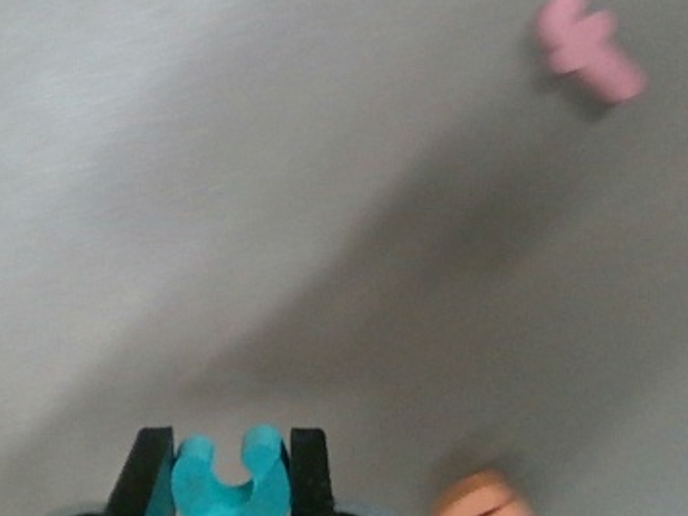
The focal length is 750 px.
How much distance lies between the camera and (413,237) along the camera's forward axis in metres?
0.21

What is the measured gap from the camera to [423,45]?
0.641 feet

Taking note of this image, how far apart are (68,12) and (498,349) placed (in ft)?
0.48

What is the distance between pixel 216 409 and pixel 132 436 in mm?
25

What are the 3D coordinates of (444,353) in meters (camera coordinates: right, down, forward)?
(0.027, 0.026, 0.215)

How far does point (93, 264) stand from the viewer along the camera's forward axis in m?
0.20

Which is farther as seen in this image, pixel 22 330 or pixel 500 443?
pixel 500 443

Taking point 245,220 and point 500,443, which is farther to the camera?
point 500,443

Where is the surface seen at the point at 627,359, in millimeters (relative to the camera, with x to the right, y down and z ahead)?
(79, 28, 222)

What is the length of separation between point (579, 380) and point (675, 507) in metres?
0.05

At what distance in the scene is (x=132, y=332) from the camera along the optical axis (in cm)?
20.3

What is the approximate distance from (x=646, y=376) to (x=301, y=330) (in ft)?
0.33

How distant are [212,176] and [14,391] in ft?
0.27

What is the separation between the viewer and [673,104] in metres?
0.21

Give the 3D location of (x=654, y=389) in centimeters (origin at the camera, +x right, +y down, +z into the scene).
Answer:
(8.8, 3.7, 22.5)

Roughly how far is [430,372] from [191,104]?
3.91 inches

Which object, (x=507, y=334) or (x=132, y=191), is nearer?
(x=132, y=191)

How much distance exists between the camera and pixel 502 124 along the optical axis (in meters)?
0.20

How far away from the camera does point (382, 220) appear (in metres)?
0.20

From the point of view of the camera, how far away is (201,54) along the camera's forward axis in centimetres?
18.9

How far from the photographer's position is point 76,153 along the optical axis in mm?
190
